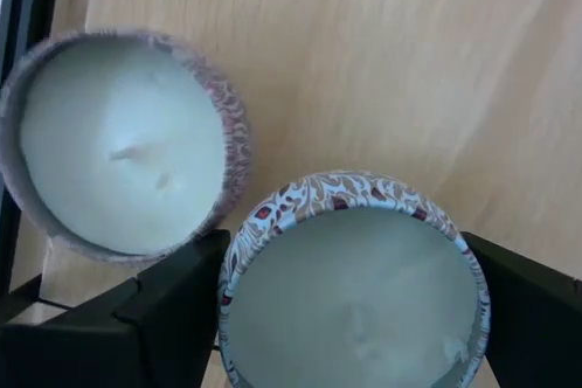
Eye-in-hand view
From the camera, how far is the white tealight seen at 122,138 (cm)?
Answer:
10.7 centimeters.
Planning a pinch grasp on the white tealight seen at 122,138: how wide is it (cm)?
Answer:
5.7 centimeters.
